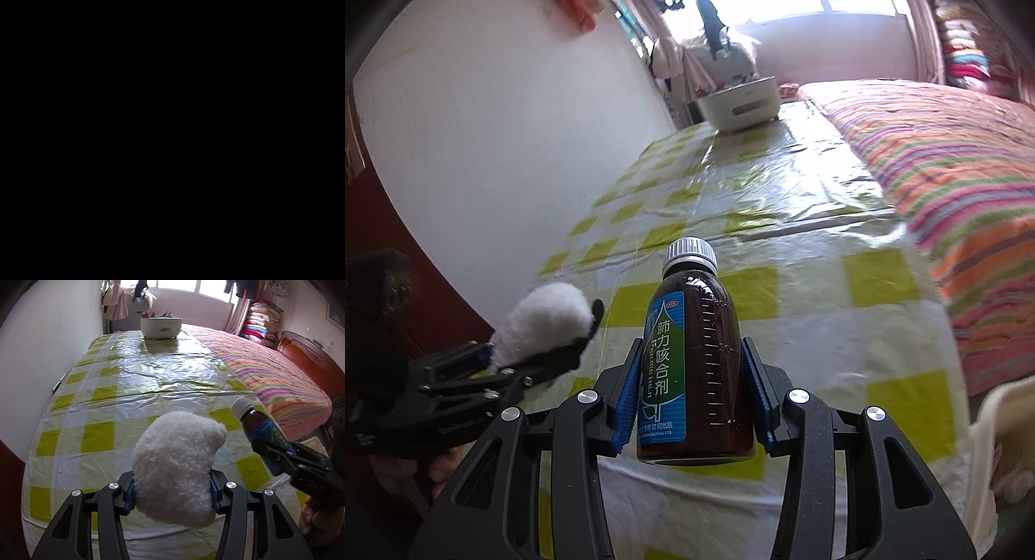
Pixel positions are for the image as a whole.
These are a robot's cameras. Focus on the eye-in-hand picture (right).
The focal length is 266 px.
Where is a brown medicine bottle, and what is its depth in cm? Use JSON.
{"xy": [697, 366], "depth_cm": 8.6}
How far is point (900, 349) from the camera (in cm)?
12.3
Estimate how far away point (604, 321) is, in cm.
25.8
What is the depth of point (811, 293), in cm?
18.4
